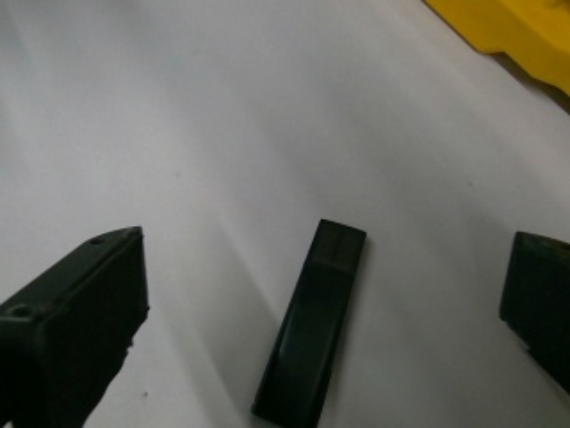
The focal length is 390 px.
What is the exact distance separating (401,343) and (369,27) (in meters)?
0.13

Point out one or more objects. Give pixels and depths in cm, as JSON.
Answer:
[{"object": "bar", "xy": [312, 325], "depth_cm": 11.2}]

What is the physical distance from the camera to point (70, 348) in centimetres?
6.1

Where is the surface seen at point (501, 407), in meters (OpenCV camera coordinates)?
(0.062, 0.055, 0.110)

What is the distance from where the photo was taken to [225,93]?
0.519ft

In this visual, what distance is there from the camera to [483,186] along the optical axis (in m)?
0.14

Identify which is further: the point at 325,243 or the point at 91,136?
the point at 91,136

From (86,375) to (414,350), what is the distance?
9.0 centimetres

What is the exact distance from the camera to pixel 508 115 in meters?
0.15

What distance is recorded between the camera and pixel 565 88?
13.8 centimetres

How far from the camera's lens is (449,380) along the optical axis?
11.3cm

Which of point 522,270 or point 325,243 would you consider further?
point 325,243

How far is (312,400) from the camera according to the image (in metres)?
0.10

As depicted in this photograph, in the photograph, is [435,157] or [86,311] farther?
[435,157]

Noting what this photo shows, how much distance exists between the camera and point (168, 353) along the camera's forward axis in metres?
0.12

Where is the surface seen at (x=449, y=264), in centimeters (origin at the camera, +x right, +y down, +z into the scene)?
(5.4, 1.7, 12.7)

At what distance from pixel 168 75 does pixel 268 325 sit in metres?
0.11

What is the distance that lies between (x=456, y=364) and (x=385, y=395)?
0.02 meters
